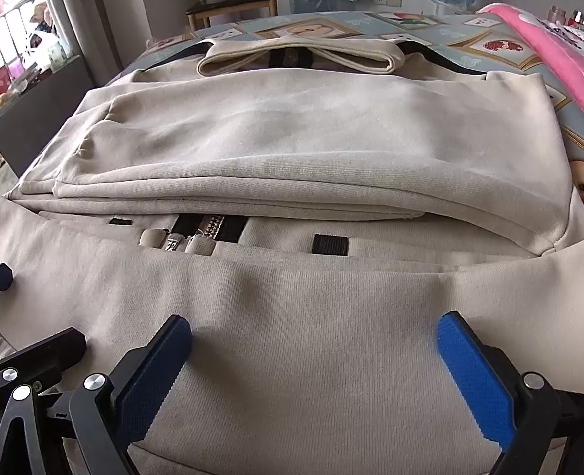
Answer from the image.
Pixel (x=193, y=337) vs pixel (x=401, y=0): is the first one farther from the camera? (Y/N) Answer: N
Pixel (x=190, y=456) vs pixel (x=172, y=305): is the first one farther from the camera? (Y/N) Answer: N
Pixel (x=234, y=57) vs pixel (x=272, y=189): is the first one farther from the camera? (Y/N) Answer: Y
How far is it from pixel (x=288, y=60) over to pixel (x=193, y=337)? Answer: 28.2 centimeters
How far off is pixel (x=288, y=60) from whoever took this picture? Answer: 28.2 centimeters
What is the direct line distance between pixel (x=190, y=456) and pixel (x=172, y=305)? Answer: 6.4 centimeters
